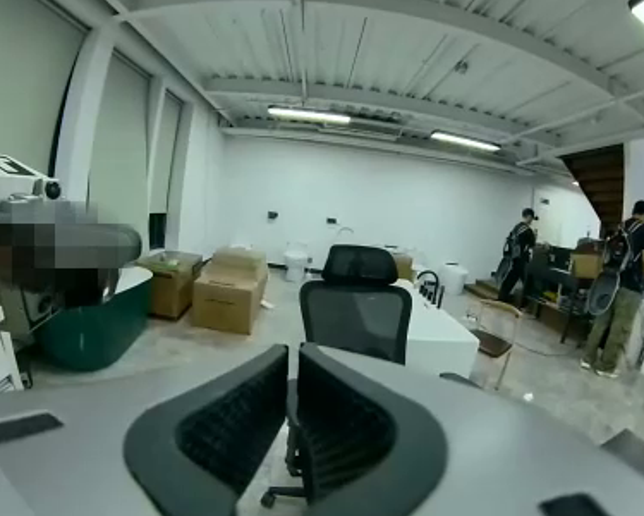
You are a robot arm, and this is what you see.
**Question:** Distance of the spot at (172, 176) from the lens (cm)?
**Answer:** 325.7 centimeters

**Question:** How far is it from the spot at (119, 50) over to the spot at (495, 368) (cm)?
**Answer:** 474.3 centimeters

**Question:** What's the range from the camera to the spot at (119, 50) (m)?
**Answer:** 1.573 meters

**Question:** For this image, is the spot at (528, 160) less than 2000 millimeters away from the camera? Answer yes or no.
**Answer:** No

